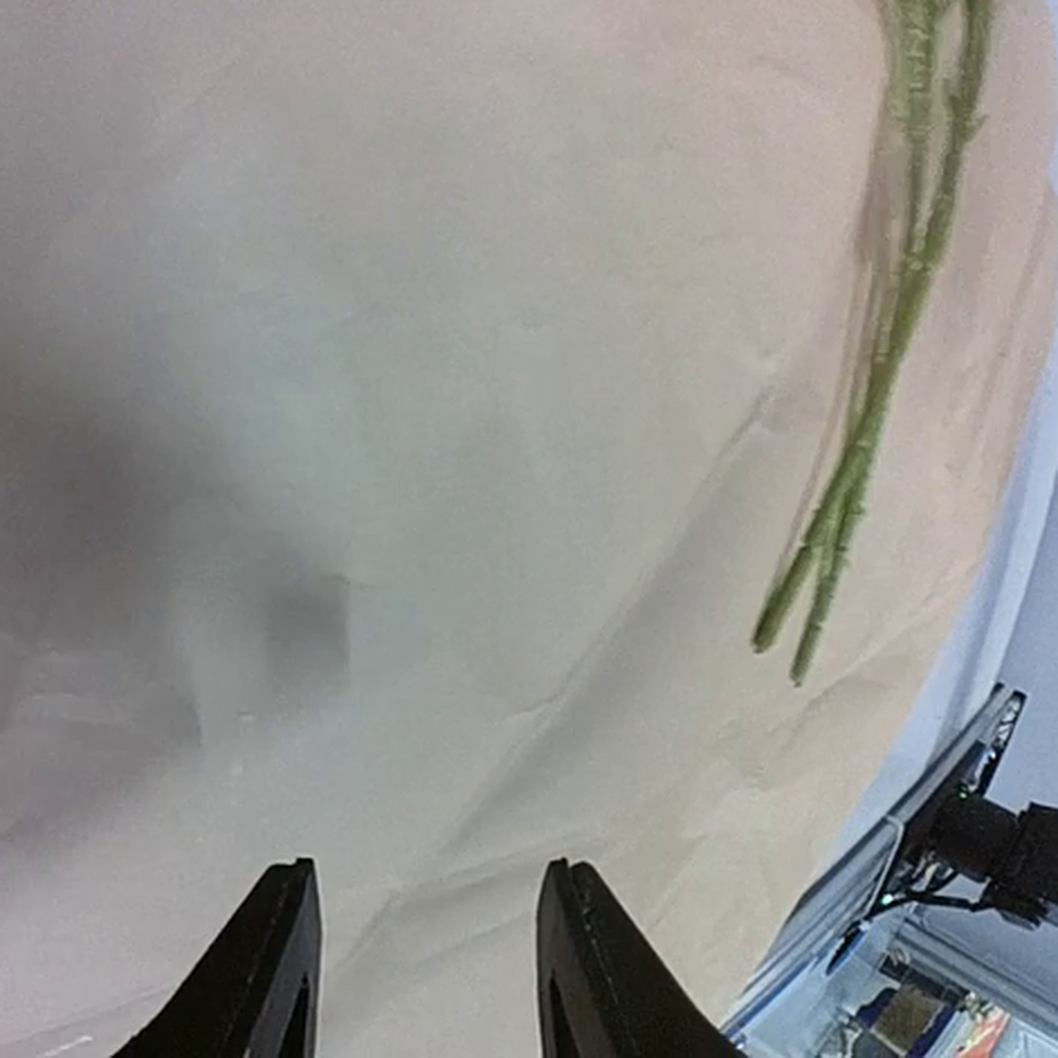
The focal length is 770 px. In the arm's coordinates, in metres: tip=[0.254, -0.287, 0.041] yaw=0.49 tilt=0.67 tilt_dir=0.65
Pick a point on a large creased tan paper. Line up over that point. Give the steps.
Large creased tan paper: pixel (290, 389)
Spot straight below the gripper: (296, 750)
Gap right in the picture ≈ 0.005 m
Gap up in the picture ≈ 0.060 m
Picture right, in the arm's axes = (cos(yaw), sin(yaw)) = (cos(0.49), sin(0.49)) = (0.882, 0.471)
Picture up, in the arm's axes = (-sin(yaw), cos(yaw)) = (-0.471, 0.882)
Move = gap right · picture right + gap up · picture up = 0.005 · (0.882, 0.471) + 0.060 · (-0.471, 0.882) = (-0.024, 0.055) m
New position = tip + move = (0.254, -0.287) + (-0.024, 0.055) = (0.230, -0.232) m
Length of the move = √((-0.024)² + 0.055²) = 0.060 m
Lined up before the move (within 0.02 m)? 0.060 ≥ 0.02, so no
